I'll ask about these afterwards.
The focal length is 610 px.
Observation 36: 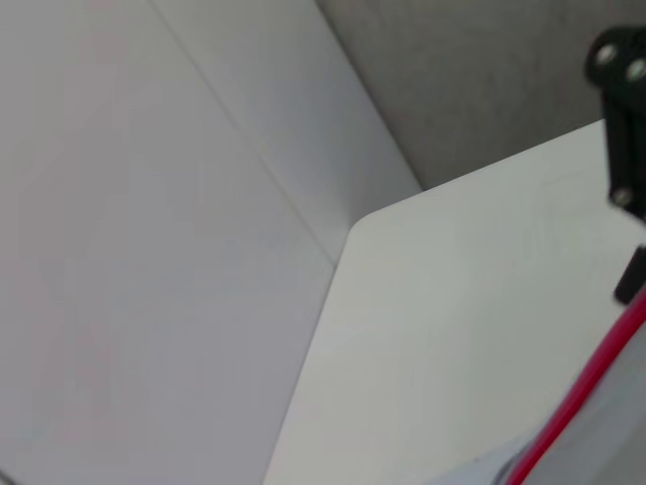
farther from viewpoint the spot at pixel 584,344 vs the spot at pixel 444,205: the spot at pixel 444,205
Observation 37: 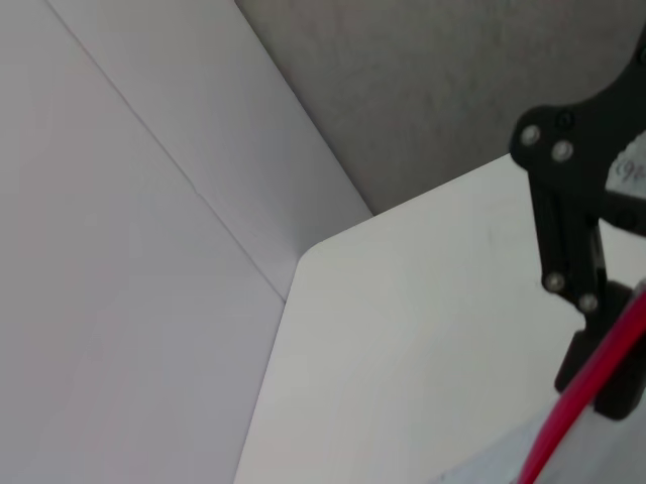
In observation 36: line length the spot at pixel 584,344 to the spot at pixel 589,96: 67 centimeters
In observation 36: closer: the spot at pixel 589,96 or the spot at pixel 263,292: the spot at pixel 263,292
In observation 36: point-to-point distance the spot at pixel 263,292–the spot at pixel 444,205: 23 centimeters
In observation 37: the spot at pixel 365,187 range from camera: 107 centimeters
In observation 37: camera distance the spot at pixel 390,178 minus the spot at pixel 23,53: 57 centimeters
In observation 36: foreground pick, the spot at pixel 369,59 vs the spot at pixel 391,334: the spot at pixel 391,334
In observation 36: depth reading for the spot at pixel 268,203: 63 centimeters
